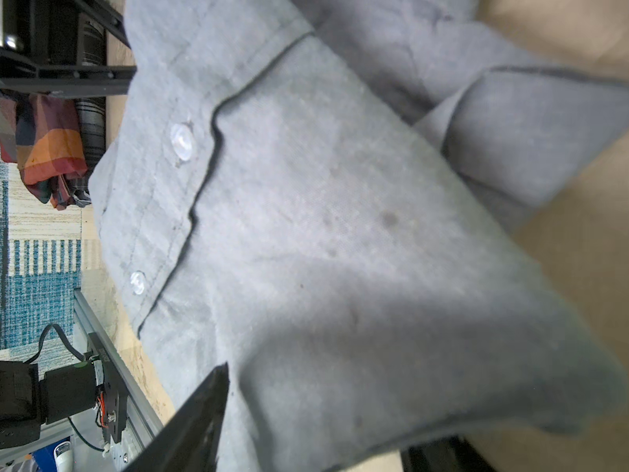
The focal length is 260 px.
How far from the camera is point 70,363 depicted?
61.3cm

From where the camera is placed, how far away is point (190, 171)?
0.327 ft

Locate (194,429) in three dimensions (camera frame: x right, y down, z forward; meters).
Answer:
(-0.030, 0.046, 0.067)

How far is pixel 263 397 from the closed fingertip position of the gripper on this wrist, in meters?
0.016

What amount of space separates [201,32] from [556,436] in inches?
5.85

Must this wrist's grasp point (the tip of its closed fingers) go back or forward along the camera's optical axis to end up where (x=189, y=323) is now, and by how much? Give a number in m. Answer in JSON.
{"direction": "forward", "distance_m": 0.039}

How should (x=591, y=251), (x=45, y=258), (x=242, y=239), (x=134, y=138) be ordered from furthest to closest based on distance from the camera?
1. (x=45, y=258)
2. (x=134, y=138)
3. (x=242, y=239)
4. (x=591, y=251)

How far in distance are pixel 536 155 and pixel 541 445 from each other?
0.236 feet

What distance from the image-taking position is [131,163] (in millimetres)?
124

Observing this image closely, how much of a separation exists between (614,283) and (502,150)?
3.9 cm

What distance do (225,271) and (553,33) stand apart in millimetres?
123

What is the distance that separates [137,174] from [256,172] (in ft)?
0.255

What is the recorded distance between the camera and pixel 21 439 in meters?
0.298

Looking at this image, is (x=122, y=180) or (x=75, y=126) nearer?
(x=122, y=180)

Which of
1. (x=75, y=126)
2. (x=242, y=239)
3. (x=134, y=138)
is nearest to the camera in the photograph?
(x=242, y=239)

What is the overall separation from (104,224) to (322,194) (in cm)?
14.8

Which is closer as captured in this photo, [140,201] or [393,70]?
[393,70]

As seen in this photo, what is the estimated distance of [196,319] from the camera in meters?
0.131

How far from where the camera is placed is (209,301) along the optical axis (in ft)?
0.403

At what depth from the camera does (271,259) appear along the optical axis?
0.299 ft

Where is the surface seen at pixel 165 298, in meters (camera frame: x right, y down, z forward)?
(-0.079, 0.031, 0.139)

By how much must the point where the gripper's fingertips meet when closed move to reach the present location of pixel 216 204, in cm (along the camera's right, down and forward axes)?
(-3.4, -6.0, 0.4)

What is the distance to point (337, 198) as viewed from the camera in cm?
7.2

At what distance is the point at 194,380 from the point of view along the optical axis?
0.133 metres

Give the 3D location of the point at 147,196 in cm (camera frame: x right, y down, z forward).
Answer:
(-7.9, -1.8, 12.4)

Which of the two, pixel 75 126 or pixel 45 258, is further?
pixel 45 258

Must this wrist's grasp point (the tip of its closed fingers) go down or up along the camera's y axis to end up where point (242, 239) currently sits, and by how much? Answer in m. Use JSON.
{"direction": "up", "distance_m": 0.048}
